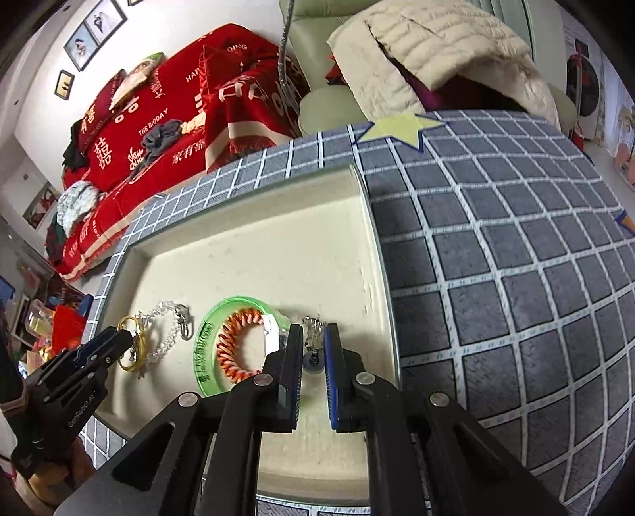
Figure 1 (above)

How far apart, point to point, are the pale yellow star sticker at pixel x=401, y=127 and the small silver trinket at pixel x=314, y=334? Roughly 25.4 cm
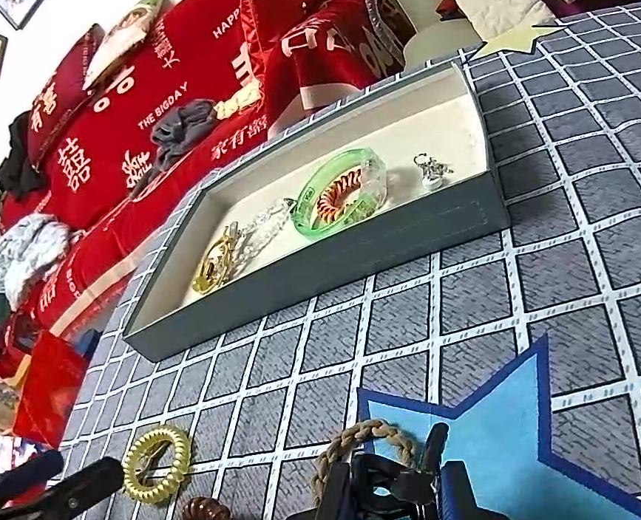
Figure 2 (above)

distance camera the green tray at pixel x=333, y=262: Roughly 25.3 cm
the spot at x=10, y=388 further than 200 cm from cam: No
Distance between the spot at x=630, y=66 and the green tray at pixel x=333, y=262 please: Roughly 28.2 cm
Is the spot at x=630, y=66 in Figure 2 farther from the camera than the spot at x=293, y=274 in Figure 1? Yes
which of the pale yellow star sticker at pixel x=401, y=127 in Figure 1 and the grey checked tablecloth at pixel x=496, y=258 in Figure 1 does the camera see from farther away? The pale yellow star sticker
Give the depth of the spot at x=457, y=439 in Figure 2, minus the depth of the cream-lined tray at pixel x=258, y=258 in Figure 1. -4.4 cm
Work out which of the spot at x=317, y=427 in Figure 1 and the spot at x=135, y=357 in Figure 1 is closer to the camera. The spot at x=317, y=427 in Figure 1
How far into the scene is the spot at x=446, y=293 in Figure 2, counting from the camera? Roughly 21.1 cm
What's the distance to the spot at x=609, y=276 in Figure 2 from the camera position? Roughly 16.3 cm
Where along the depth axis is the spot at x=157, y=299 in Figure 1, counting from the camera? Roughly 21.9 cm
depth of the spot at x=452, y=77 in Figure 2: Roughly 36.4 cm
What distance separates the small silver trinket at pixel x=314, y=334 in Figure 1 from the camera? Roughly 13.7 cm
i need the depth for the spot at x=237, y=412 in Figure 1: Roughly 5.7 cm
